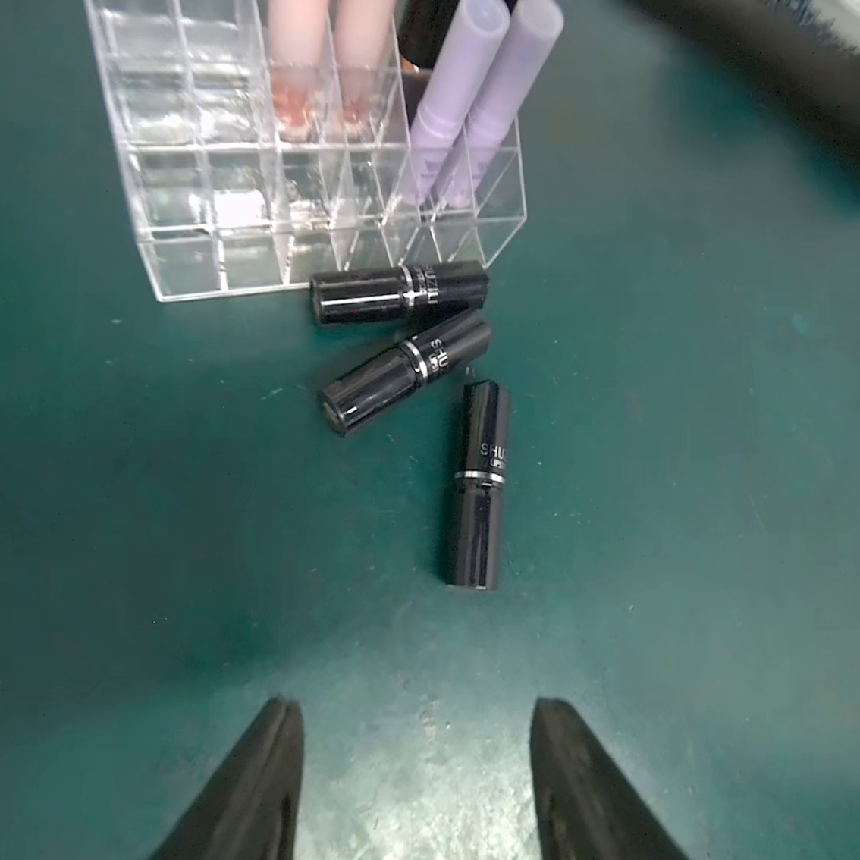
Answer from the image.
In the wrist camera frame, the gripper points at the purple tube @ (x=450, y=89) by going up.
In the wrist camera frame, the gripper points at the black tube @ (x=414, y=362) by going up.
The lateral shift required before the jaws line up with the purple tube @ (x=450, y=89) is 1.1 centimeters to the right.
